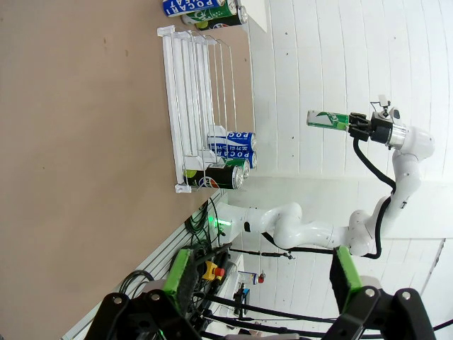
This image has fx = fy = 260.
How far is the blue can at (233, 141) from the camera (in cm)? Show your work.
Actual size: about 13.7 cm
Edges: (207, 141), (255, 141)
Apparent size = 255 - 207 = 48 px
Distance = focal length * actual size / apparent size = 260 * 13.7 / 48 = 74.2 cm
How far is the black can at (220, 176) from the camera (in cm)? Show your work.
Actual size: about 13.5 cm
Edges: (185, 176), (243, 176)
Apparent size = 243 - 185 = 58 px
Distance = focal length * actual size / apparent size = 260 * 13.5 / 58 = 60.5 cm
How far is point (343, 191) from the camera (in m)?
1.911
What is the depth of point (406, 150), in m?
0.655
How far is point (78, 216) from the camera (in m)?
0.341
